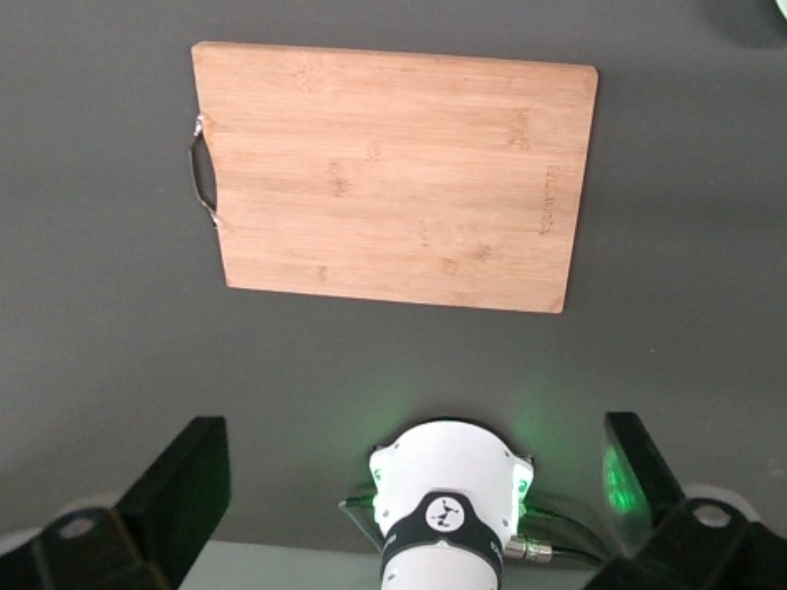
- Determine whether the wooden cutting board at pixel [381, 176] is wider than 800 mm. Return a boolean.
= False
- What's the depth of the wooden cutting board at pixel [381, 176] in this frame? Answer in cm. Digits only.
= 56.4
